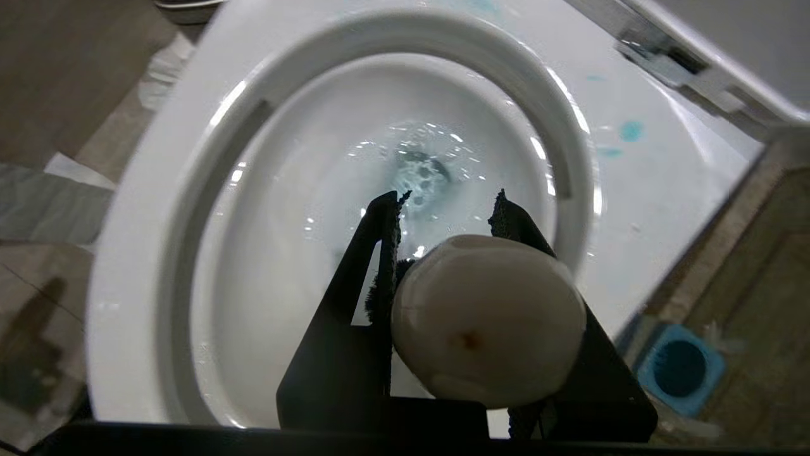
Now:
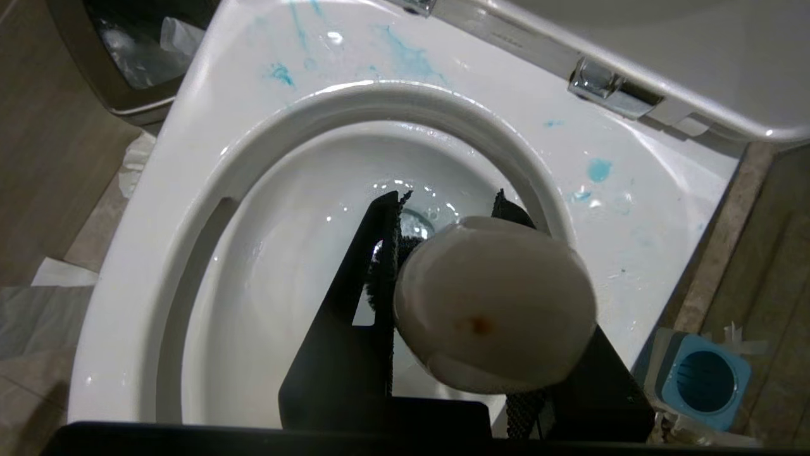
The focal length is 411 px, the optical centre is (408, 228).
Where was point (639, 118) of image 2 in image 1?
[677, 87]
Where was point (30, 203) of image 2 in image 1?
[49, 93]
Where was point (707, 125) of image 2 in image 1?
[743, 101]
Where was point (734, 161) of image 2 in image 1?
[759, 144]
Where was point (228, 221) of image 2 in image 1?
[260, 126]
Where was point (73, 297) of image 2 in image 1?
[82, 194]
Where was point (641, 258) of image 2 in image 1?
[654, 222]
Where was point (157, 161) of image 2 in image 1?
[205, 47]
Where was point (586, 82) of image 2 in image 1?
[635, 42]
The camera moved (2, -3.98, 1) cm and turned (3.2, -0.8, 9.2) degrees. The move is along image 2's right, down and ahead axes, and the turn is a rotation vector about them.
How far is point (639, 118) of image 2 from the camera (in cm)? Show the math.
Match in image 1: (677, 87)
Lens distortion: small
Without the rotation = (677, 87) rotated by (-3.2, 0.8, -9.2) degrees = (656, 70)
Disparity in y = 70 - 118 = -48 px
Pixels from centre = 70 - 228 = -158 px
Depth = (focal length * move down - pixels from centre * move ahead) / disparity = (411 * (-3.98) - (-158) * 1) / (-48) = (-1635.78 - (-158)) / (-48) = -1477.78 / (-48) = 30.8 cm
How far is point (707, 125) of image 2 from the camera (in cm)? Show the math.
Match in image 1: (743, 101)
Lens distortion: small
Without the rotation = (743, 101) rotated by (-3.2, 0.8, -9.2) degrees = (723, 73)
Disparity in y = 73 - 125 = -52 px
Pixels from centre = 73 - 228 = -155 px
Depth = (focal length * move down - pixels from centre * move ahead) / disparity = (411 * (-3.98) - (-155) * 1) / (-52) = (-1635.78 - (-155)) / (-52) = -1480.78 / (-52) = 28.5 cm
